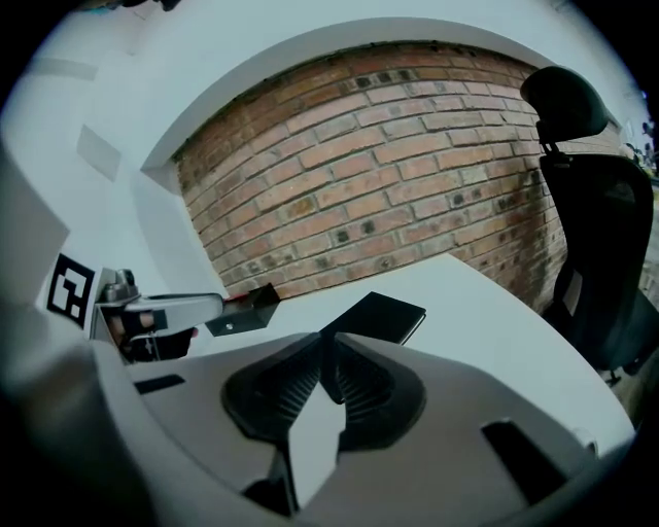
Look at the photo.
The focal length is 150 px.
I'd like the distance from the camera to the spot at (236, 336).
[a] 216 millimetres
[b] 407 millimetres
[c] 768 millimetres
[b] 407 millimetres
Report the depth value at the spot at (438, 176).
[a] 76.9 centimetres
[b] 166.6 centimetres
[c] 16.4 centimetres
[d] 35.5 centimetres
[d] 35.5 centimetres
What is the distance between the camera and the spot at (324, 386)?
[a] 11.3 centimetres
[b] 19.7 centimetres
[b] 19.7 centimetres
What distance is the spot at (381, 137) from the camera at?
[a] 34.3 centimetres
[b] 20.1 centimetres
[a] 34.3 centimetres
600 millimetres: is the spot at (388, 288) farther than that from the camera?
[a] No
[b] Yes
[a] No
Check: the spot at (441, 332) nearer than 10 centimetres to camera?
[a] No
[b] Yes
[a] No
